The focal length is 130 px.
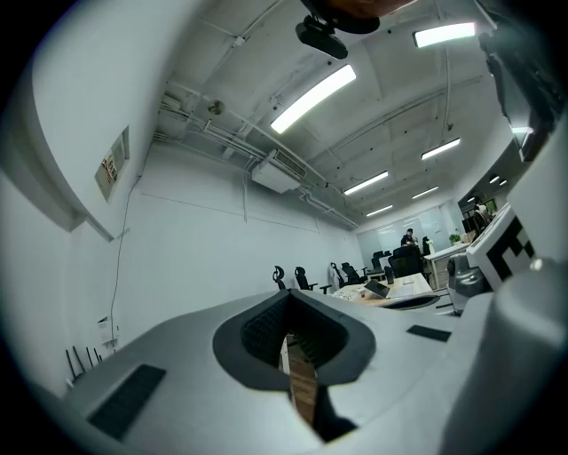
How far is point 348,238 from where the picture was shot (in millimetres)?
5491

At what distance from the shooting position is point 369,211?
18.059 ft

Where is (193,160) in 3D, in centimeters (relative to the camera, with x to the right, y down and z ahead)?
(-142.6, -102.8, 173.6)

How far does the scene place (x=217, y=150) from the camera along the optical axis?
201.9cm

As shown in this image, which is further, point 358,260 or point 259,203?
point 358,260

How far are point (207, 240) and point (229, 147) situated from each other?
1.469 meters

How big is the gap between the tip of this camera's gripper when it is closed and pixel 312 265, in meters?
3.149

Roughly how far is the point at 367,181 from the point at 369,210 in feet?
11.514

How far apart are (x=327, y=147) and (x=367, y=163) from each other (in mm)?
1418

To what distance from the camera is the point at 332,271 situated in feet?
11.692

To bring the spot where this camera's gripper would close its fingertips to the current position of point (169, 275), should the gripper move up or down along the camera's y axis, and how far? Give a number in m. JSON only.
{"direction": "down", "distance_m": 0.498}

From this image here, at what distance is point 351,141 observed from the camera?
86.54 inches

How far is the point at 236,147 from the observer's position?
1.888 m

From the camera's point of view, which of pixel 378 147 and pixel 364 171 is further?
pixel 364 171

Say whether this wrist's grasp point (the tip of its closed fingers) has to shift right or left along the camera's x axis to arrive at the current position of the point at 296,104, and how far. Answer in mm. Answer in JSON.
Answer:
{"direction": "right", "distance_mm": 121}

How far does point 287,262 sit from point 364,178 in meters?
3.293

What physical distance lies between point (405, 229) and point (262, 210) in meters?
5.699

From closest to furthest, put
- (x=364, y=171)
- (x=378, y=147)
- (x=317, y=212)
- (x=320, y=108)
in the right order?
(x=320, y=108) < (x=378, y=147) < (x=364, y=171) < (x=317, y=212)

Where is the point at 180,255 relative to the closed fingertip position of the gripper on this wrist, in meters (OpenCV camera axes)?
(-1.236, 0.291, 1.215)

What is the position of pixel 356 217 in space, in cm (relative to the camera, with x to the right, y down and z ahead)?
(335.3, -42.1, 590.0)

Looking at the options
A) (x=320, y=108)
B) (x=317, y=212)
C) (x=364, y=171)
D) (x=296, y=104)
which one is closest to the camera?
(x=296, y=104)

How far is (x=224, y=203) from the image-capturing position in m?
1.980

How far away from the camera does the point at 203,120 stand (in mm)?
1334

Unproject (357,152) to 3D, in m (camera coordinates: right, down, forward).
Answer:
(1.648, -1.693, 2.638)

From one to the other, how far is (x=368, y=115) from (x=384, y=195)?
13.081 ft

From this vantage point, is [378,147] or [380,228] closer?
[378,147]

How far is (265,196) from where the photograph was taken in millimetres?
2679
